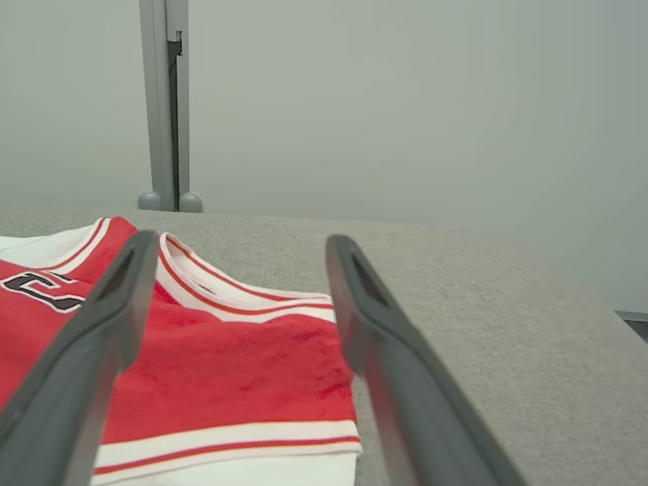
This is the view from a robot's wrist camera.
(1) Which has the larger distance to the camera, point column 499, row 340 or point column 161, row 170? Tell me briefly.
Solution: Point column 161, row 170 is further away.
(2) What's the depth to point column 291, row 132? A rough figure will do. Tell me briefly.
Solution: About 669 millimeters.
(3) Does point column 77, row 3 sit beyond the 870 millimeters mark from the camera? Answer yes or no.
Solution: No
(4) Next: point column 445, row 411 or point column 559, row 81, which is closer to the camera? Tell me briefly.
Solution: Should be point column 445, row 411.
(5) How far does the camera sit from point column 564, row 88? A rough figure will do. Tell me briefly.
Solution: It's roughly 687 millimeters from the lens.
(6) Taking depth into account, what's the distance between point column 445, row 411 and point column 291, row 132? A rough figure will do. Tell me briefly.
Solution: Approximately 635 millimeters.
